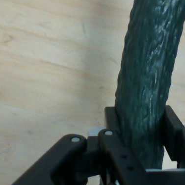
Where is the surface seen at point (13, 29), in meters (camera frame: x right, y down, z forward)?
(-0.074, -0.059, 0.279)

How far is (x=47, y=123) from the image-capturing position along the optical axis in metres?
0.265

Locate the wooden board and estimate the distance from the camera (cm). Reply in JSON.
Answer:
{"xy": [21, 69], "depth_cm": 27.2}

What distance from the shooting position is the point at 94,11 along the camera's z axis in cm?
29.2

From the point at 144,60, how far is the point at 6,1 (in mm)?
173

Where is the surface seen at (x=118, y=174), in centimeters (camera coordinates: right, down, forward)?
(0.9, 3.0, 11.0)

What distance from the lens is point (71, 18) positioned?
28.8cm

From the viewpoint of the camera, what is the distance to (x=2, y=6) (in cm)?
28.2

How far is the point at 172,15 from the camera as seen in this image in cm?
16.7

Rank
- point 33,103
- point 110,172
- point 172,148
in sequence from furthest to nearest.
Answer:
point 33,103 > point 172,148 > point 110,172

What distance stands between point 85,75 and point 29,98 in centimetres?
5.6

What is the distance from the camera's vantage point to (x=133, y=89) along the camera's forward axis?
0.174m

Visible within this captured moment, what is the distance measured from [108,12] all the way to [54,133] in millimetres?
129

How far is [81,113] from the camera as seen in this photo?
271 mm

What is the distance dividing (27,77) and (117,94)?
114mm

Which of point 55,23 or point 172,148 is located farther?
point 55,23

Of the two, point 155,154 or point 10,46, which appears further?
point 10,46

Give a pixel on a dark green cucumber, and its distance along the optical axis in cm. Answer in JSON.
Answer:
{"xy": [153, 64], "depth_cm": 17.0}

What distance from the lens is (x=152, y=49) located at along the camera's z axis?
0.552ft
